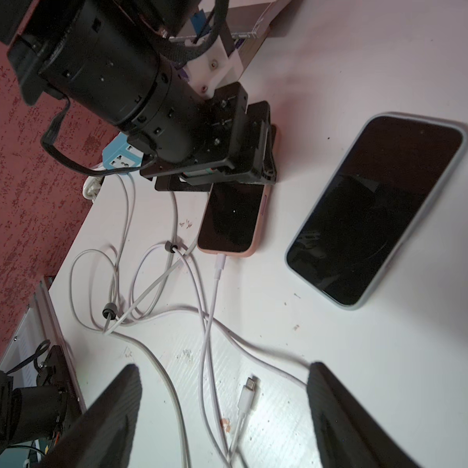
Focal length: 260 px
(1) Does a 4 centimetres opening suffice to grasp the phone at pixel (403, 156) across its width?
Solution: no
(2) Depth estimate for the phone at pixel (403, 156), please.
Solution: roughly 21.0 centimetres
